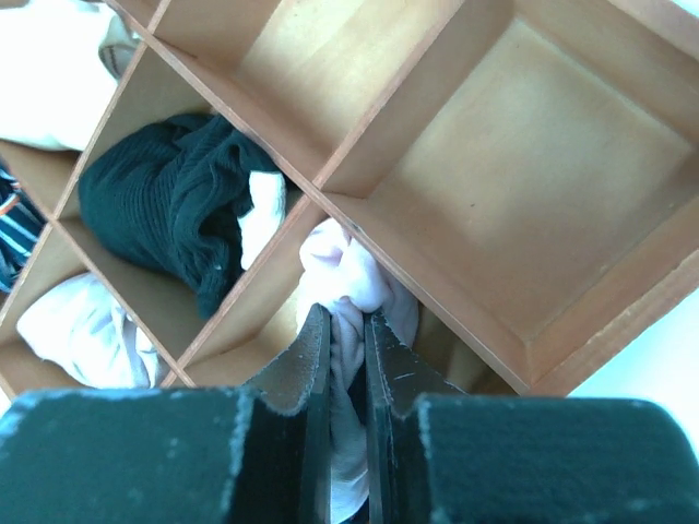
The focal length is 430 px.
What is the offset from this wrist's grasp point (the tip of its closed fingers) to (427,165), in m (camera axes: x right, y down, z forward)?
(0.028, -0.054, 0.009)

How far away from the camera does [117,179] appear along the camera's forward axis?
0.153 meters

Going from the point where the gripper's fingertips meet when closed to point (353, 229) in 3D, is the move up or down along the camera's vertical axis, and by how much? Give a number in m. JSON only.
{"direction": "up", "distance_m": 0.027}

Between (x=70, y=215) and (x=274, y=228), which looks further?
(x=70, y=215)

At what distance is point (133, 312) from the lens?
0.524 ft

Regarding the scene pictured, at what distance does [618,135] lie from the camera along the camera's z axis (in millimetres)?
136

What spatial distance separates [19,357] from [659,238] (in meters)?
0.269

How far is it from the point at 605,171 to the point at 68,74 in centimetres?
19.1

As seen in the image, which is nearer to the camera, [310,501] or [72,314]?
[310,501]

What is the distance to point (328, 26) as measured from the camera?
167mm

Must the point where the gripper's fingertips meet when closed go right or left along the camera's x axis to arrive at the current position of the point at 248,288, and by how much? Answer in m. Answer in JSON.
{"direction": "left", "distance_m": 0.034}

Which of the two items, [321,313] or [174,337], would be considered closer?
[321,313]

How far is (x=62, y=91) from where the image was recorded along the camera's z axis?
0.159 metres

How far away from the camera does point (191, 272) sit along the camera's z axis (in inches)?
5.84

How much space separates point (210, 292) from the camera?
0.467 feet

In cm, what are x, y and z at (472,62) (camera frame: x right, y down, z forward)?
(4.0, -6.8, 14.4)

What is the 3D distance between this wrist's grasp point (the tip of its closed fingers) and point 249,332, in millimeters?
53

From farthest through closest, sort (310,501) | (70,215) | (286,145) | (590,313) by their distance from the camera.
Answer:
(70,215)
(286,145)
(590,313)
(310,501)

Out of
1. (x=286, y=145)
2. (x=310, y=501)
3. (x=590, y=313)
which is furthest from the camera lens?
(x=286, y=145)

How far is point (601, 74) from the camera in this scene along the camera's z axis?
134 mm

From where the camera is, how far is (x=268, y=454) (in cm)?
3.5

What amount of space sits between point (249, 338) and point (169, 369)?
3.4 centimetres

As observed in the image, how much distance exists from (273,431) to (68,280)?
0.683ft

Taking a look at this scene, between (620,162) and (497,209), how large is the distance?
0.041 m

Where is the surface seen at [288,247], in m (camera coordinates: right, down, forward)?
(-0.022, -0.006, 0.143)

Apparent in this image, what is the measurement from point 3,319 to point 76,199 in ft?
0.240

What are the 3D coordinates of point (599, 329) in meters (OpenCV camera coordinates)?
(0.061, 0.016, 0.106)
